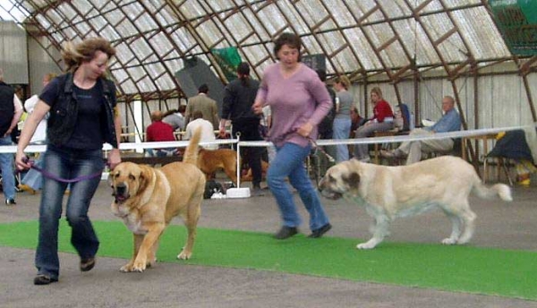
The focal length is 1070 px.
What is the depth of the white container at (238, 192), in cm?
1599.2
